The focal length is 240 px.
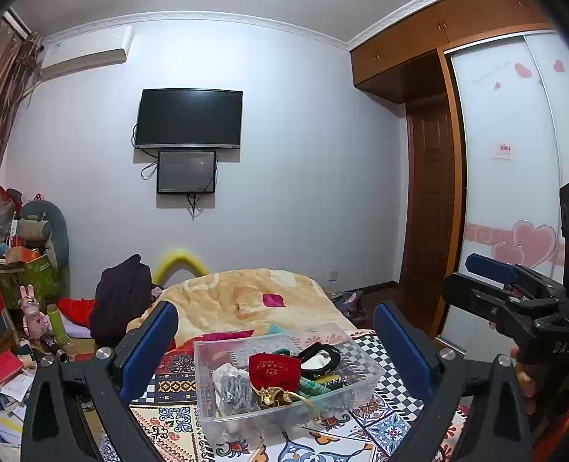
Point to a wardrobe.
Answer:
(507,180)

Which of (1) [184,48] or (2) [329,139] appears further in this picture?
(2) [329,139]

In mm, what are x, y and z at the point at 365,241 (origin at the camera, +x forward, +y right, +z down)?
(2192, 782, 97)

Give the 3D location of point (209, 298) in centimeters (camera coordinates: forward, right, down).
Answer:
(85.7, -28.7, 25.8)

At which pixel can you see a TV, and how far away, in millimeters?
(189, 118), 1375 millimeters

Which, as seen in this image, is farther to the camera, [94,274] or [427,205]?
[427,205]

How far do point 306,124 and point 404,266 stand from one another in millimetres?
1757

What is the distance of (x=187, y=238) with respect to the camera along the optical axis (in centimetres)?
156.5

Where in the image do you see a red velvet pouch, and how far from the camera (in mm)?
(274, 372), 260 mm

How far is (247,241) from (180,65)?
1464mm

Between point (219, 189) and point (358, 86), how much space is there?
1643 millimetres

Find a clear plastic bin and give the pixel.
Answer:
[369, 376]

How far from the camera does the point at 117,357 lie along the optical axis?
0.208ft

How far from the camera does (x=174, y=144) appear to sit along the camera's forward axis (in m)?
1.368

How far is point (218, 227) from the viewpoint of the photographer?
1.640 metres

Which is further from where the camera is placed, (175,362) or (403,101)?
(403,101)

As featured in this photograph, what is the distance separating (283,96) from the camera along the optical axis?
167.6 cm

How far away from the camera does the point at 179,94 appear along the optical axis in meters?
1.316

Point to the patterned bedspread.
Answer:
[307,461]

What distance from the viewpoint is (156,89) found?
124.1cm

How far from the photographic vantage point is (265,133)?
5.469 feet

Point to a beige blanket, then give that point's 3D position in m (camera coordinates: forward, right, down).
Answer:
(245, 295), at (0.887, -0.149, 0.251)

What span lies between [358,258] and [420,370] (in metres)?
2.229
